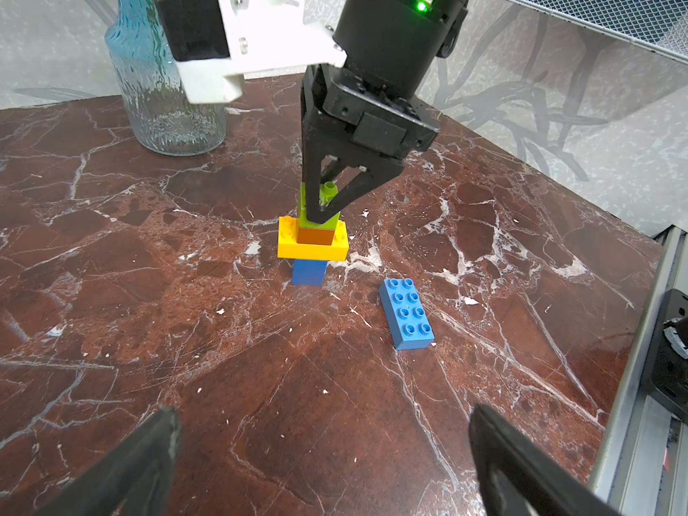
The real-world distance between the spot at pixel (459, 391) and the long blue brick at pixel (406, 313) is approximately 3 inches.
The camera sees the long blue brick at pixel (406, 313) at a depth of 11 inches.
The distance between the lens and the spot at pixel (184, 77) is 6 inches.
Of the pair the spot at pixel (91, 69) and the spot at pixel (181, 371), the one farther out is the spot at pixel (91, 69).
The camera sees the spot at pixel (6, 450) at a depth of 7 inches.
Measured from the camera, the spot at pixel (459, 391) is 11 inches away.
